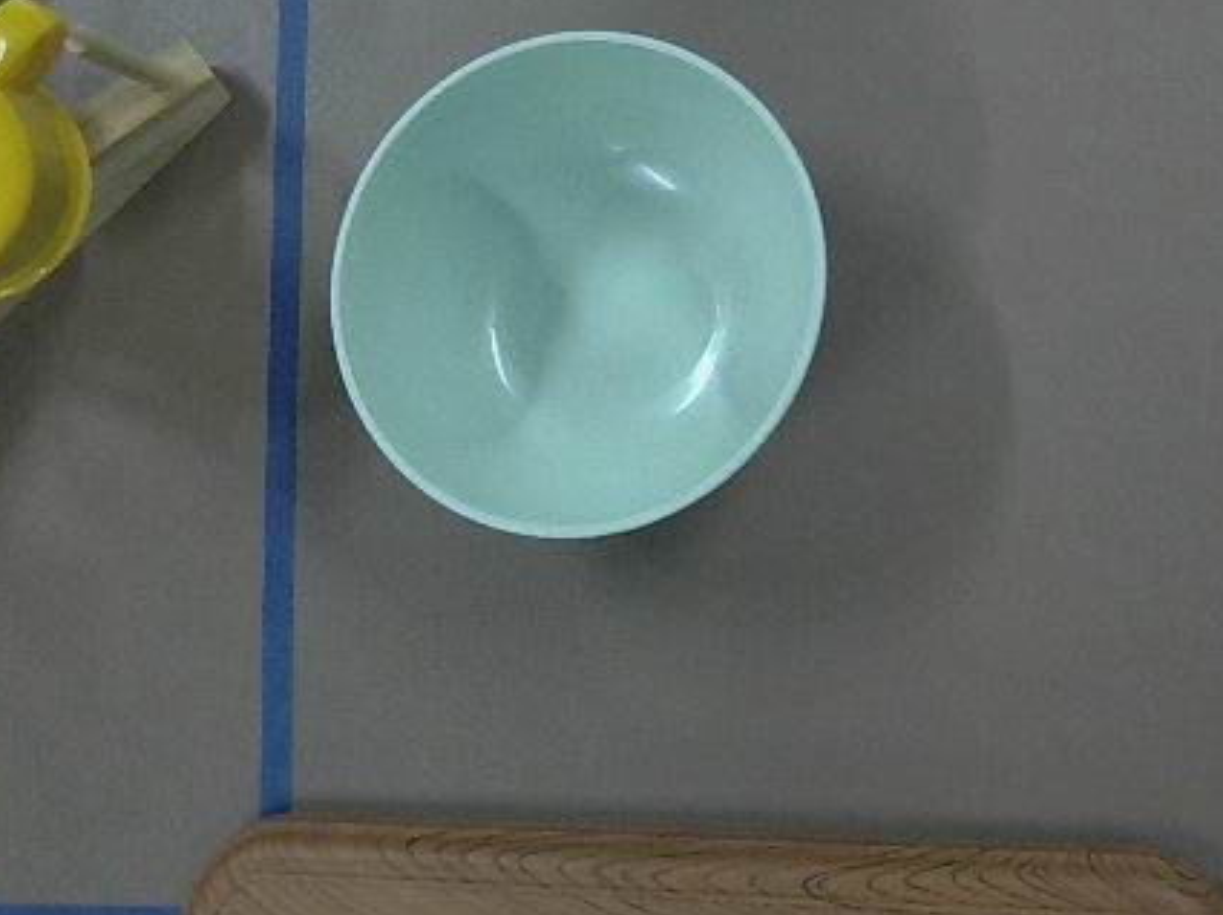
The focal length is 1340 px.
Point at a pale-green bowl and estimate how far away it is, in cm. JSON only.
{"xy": [576, 280], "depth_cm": 40.3}
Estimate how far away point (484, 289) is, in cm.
39.7
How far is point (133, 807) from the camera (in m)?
0.405
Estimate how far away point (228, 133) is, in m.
0.438
